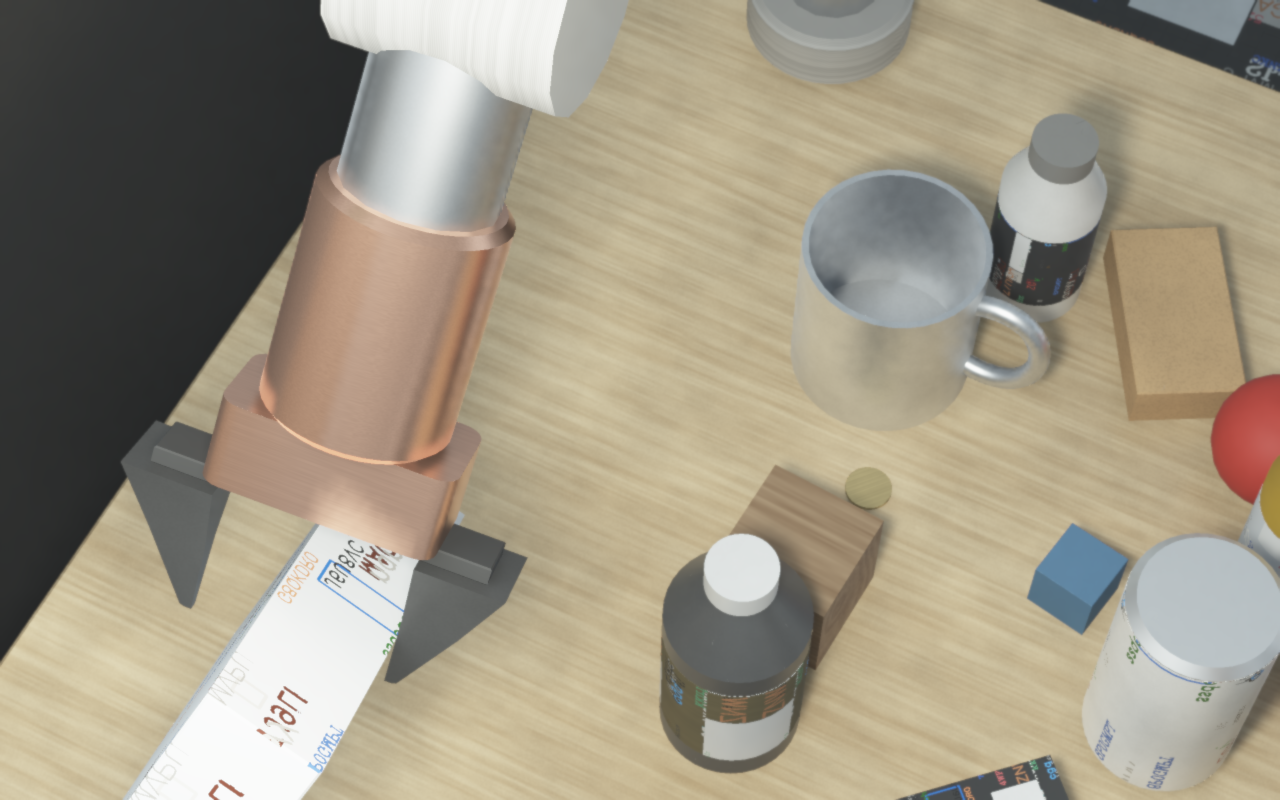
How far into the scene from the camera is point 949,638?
1174 millimetres

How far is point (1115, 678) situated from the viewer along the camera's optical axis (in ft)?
3.55

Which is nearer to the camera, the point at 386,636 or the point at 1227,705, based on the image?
the point at 386,636

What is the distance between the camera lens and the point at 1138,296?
1.24 metres

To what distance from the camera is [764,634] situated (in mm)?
1051

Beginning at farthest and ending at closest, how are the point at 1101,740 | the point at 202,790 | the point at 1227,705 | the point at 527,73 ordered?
the point at 1101,740, the point at 1227,705, the point at 202,790, the point at 527,73

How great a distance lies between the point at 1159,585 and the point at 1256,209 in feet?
1.02

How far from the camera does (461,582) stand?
80.1 cm

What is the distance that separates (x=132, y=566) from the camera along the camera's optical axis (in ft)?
3.90

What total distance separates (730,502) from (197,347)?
1.585 feet

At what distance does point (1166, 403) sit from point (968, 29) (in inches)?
9.65

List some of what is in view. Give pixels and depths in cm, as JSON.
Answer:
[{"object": "bottle", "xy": [734, 656], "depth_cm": 105.3}, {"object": "box", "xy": [286, 677], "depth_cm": 77.5}]

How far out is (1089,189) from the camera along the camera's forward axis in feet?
3.89

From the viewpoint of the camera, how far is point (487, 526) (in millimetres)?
1201

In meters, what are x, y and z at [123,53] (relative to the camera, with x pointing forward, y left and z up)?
(1.333, 0.262, 0.176)

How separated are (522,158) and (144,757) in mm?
358

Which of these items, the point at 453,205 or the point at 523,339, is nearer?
the point at 453,205

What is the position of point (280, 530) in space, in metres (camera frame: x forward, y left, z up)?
(1.199, 0.164, -0.060)
